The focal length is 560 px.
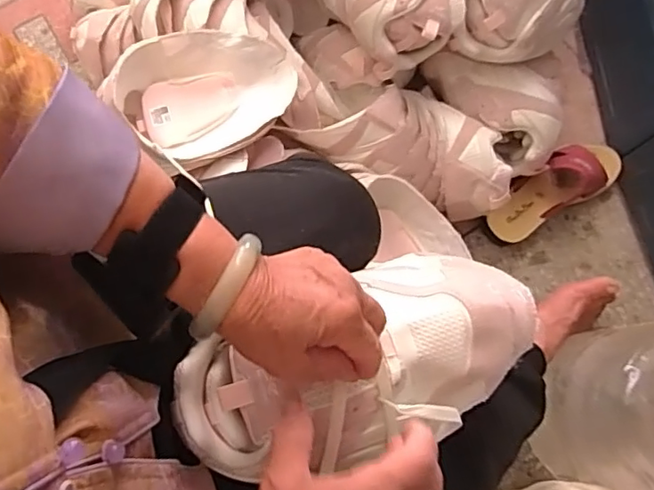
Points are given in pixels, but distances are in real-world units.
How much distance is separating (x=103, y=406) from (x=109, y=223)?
9.8 cm

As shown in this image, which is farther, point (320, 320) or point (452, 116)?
point (452, 116)

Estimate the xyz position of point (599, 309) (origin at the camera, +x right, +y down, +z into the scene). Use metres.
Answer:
(0.358, 0.082, 0.808)

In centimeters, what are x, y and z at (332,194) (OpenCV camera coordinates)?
(0.2, -4.4, 47.2)

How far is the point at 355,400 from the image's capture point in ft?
1.242

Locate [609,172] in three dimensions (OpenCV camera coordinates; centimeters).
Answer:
(41.4, -11.1, 88.3)

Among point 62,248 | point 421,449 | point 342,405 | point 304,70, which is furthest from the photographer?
point 304,70

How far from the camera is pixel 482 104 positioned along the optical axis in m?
0.779

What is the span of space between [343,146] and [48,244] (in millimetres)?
484

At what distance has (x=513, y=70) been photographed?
76.9 cm

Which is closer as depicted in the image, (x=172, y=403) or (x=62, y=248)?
(x=62, y=248)

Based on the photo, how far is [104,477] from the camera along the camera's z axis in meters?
0.278

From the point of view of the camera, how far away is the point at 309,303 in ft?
1.004

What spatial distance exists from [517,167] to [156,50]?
513 millimetres

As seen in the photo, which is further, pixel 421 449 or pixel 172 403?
pixel 172 403

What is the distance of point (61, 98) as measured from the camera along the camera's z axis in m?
0.253

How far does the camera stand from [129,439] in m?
0.300

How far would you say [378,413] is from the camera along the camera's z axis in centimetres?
39.3

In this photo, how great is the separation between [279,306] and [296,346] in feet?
0.081

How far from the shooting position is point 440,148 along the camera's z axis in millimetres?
749

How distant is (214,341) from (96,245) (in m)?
0.155

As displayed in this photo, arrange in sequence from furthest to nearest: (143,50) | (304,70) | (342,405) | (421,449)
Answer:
1. (304,70)
2. (143,50)
3. (342,405)
4. (421,449)

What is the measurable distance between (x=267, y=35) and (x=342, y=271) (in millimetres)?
491
